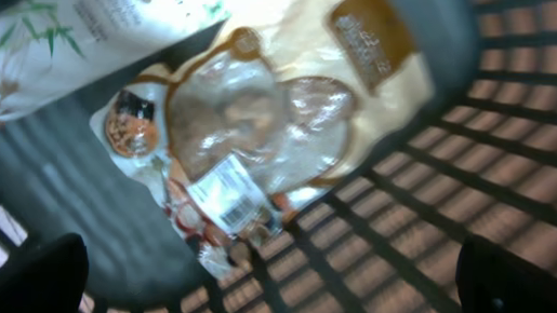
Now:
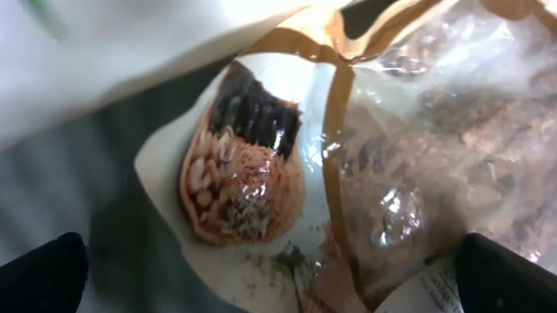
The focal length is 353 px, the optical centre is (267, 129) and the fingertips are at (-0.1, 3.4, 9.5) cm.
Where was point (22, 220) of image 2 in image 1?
[61, 130]
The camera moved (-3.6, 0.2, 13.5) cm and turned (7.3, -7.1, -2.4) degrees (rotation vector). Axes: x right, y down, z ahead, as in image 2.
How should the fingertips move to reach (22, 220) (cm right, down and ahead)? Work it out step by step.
In image 1: (61, 130)
Lens distortion: small
With the camera's turn undone = (61, 130) rotated by (-7.3, 7.1, 2.4) degrees = (114, 167)
Shift in x = 114 - 22 = 92 px
Pixels from centre = 114 - 267 = -153 px
Depth = (focal length × move right - pixels from centre × move ahead) / shift = (353 × (-3.6) - (-153) × 13.5) / 92 = (-1270.8 - (-2065.5)) / 92 = 794.7 / 92 = 8.6 cm
Right of the camera = (x - centre x) × depth / focal length = (22 - 267) × 8.6 / 353 = -6.0 cm
Down from the camera = (y - centre y) × depth / focal length = (220 - 129) × 8.6 / 353 = 2.2 cm
From the fingertips = (right, down, depth) - fingertips = (-6.0, 2.2, 8.6) - (-0.1, 3.4, 9.5) = (-5.9, -1.2, -0.9) cm
Between the fingers? no
